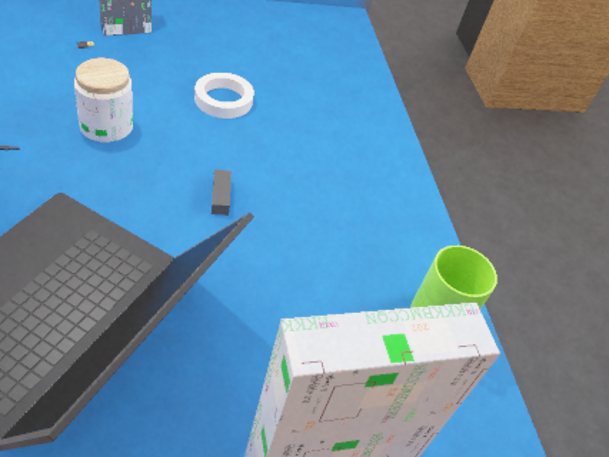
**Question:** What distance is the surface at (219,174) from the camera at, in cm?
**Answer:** 99.7 centimeters

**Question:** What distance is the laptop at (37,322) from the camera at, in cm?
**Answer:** 78.2 centimeters

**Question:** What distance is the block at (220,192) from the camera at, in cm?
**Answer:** 97.2 centimeters

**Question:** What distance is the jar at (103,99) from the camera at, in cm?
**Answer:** 95.9 centimeters

